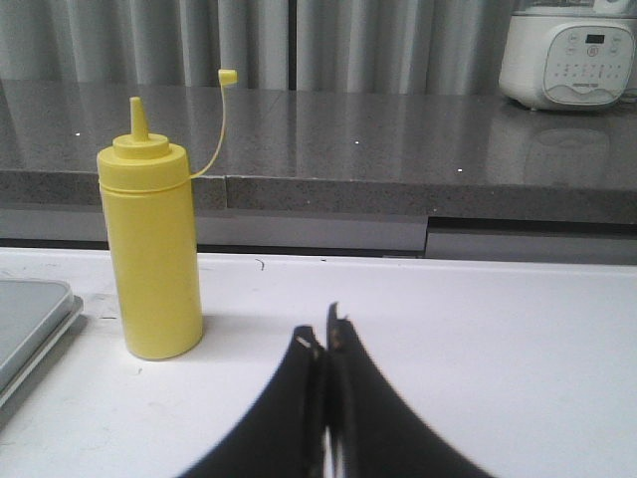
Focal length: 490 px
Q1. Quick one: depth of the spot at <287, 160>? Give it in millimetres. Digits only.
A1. 581

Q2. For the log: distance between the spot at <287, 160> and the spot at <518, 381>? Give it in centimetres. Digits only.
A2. 34.0

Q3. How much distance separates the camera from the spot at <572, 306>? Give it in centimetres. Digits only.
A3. 48.0

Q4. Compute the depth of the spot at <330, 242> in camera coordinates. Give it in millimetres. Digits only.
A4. 569

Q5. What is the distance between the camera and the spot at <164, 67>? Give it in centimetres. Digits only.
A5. 110.2

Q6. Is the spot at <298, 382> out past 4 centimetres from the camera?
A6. Yep.

